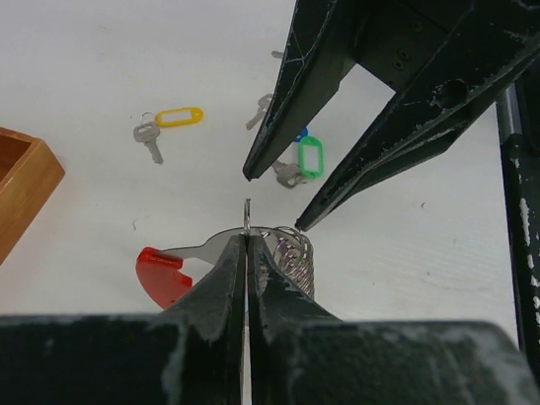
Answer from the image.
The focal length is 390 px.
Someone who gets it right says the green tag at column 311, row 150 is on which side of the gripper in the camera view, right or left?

right

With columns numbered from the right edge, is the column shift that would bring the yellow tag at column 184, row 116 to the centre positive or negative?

negative

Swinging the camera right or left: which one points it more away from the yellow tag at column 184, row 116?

right

